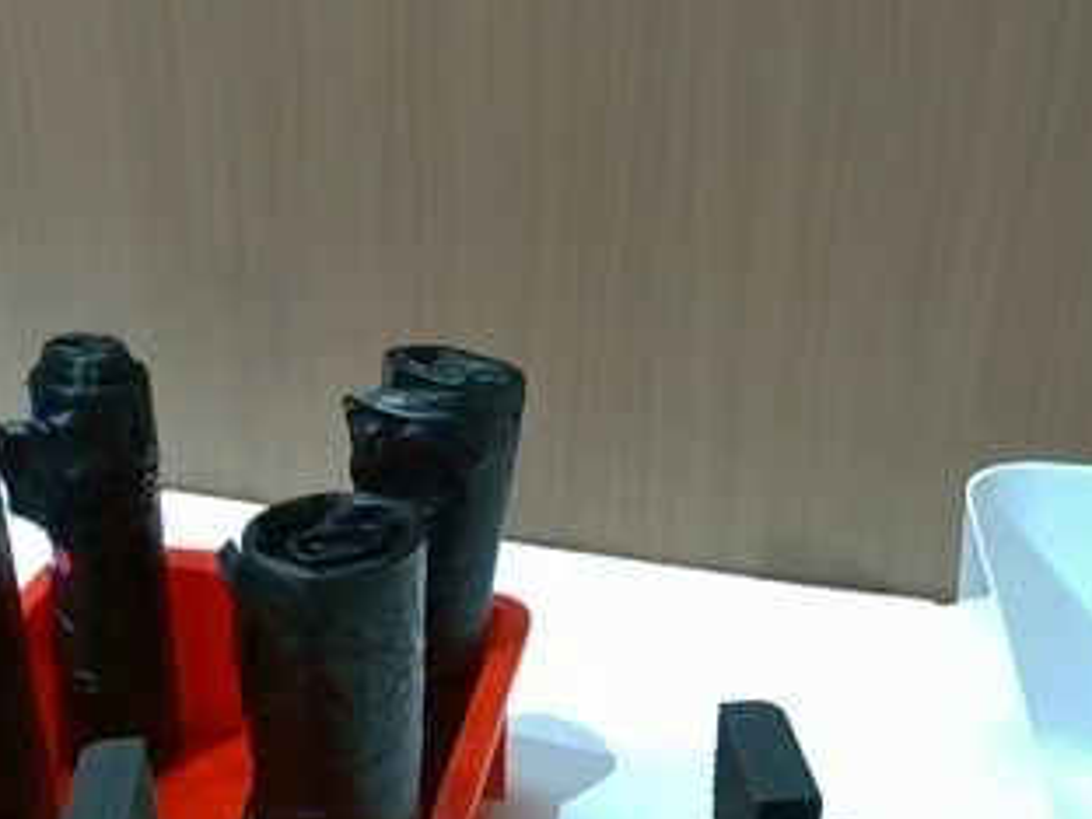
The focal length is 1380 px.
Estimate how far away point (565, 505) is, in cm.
64.5
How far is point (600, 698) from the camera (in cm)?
54.5
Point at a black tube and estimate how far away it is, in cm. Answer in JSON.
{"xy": [327, 572], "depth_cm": 32.4}
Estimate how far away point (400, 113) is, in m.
0.60
